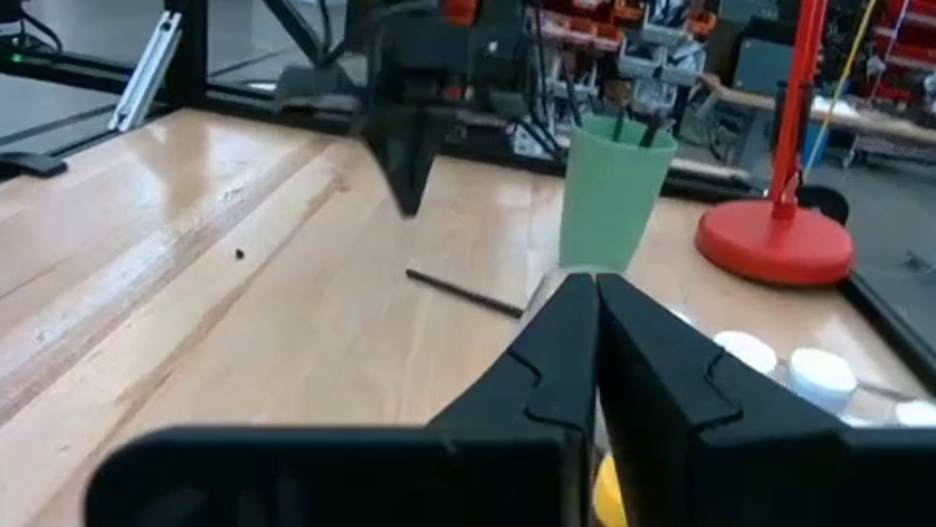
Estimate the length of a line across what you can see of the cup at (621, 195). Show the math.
True span ~ 7.2 cm
Edges: (566, 189), (656, 199)
Apparent span = sqrt((656 - 566)**2 + (199 - 189)**2) = 91 px
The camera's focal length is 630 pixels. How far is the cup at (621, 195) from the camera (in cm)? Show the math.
Depth = focal length * true span / apparent span = 630 * 7.2 / 91 = 49.8 cm
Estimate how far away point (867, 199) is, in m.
3.82
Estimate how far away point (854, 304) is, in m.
0.57
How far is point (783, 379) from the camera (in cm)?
26.1
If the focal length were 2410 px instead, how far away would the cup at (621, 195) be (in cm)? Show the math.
Depth = focal length * true span / apparent span = 2410 * 7.2 / 91 = 190.7 cm
